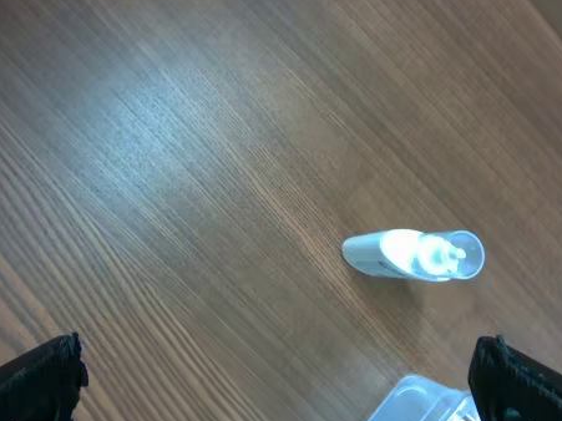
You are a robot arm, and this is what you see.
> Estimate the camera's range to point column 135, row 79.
Roughly 358 millimeters from the viewpoint.
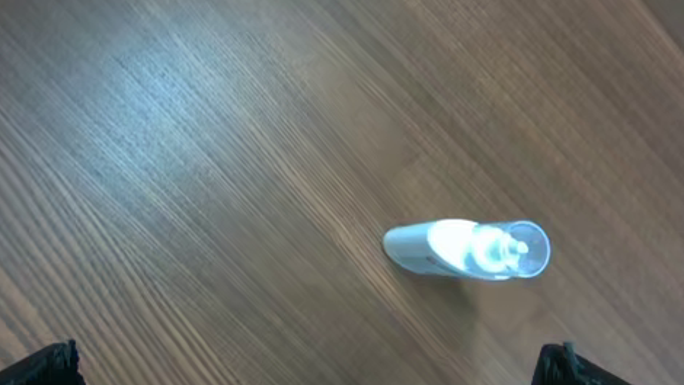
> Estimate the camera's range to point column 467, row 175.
Roughly 408 millimeters from the viewpoint.
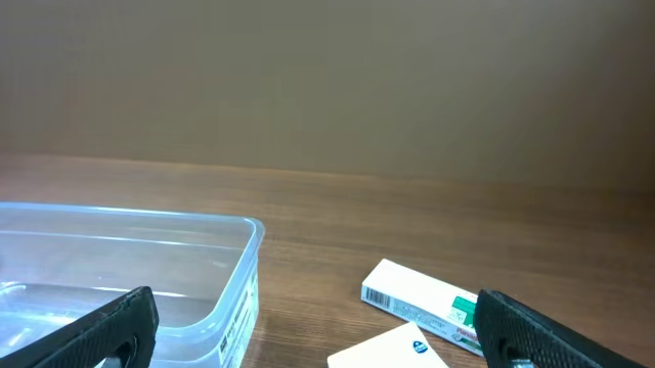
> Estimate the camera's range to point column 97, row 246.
Roughly 325 millimeters from the viewpoint.
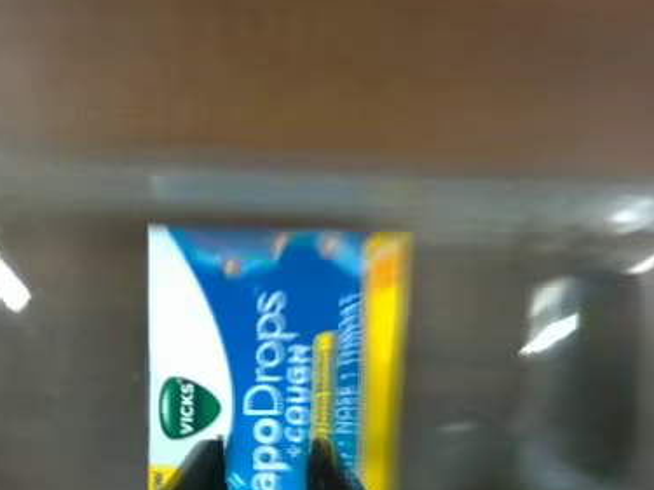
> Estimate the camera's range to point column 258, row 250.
Roughly 176 millimeters from the viewpoint.
